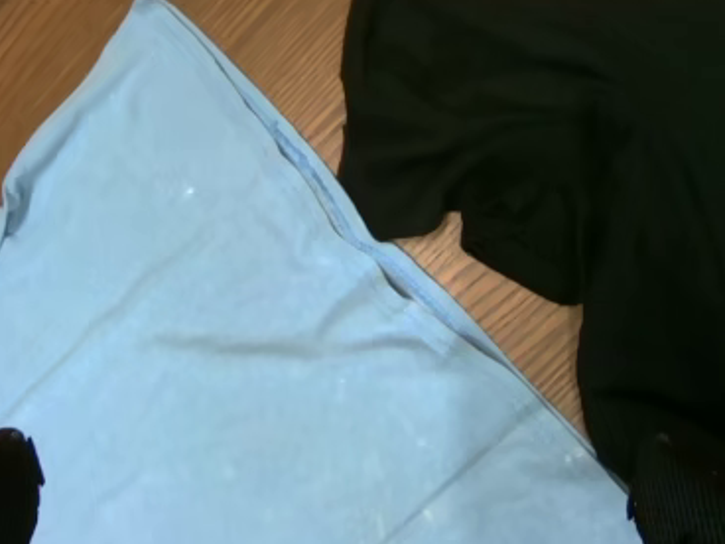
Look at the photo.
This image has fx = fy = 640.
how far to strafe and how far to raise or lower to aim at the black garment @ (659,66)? Move 17.9 cm to the right and 0.7 cm up to align with the black garment.
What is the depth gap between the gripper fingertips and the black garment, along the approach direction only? Close to 29.1 cm.
